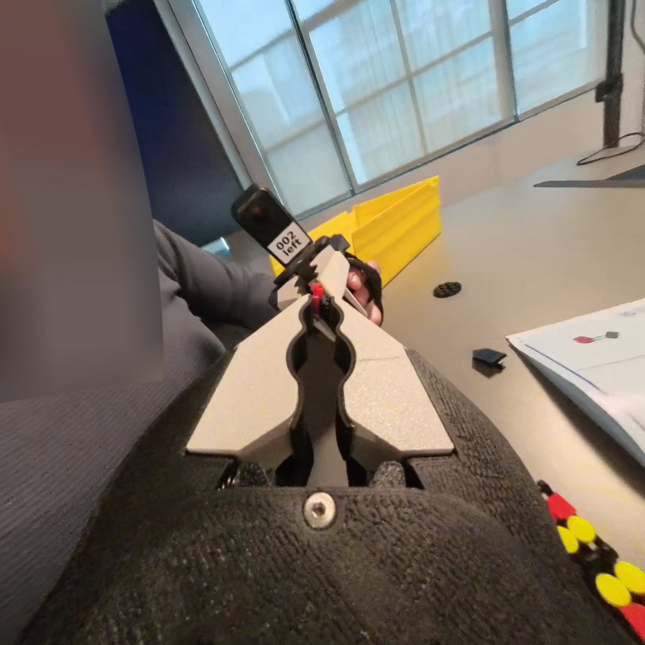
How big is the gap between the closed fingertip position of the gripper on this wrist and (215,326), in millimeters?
398

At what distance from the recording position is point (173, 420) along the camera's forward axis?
7.1cm

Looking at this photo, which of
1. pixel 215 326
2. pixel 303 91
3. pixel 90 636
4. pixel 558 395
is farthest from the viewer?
pixel 303 91

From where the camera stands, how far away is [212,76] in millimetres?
2391

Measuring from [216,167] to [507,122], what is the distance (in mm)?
2659

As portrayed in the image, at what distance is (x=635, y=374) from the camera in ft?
0.46

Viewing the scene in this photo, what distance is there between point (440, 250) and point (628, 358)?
343 mm

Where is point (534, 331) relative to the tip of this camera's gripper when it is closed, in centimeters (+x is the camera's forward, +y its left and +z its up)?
(6.3, -16.9, -2.1)

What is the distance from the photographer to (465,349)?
9.11 inches

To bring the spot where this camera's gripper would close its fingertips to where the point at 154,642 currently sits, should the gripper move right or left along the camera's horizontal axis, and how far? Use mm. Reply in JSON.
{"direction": "left", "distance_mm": 23}

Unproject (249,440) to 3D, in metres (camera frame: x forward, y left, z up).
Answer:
(0.066, 0.018, -0.029)

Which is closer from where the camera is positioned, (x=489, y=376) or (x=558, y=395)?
(x=558, y=395)

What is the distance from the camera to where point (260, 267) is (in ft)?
9.45

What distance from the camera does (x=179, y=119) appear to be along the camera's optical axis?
126.5 cm

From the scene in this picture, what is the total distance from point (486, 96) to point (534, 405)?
3.28 meters

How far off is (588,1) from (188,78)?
10.293 feet

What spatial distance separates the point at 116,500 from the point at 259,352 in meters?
0.05

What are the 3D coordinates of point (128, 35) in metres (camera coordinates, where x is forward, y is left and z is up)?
(1.134, 0.815, 1.205)

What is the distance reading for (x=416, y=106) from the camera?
7.996ft

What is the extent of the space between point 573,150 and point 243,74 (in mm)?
3038

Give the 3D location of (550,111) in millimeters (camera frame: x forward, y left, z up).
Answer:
(2342, -1975, 1824)

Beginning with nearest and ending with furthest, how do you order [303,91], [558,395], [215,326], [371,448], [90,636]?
[90,636] → [371,448] → [558,395] → [215,326] → [303,91]

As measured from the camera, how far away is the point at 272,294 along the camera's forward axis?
266 millimetres

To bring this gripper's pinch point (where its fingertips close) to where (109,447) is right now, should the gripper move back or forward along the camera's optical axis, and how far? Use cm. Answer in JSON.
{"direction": "forward", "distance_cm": 3.2}

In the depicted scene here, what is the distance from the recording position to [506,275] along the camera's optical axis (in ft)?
1.01

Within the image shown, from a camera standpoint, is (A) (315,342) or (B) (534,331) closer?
(B) (534,331)
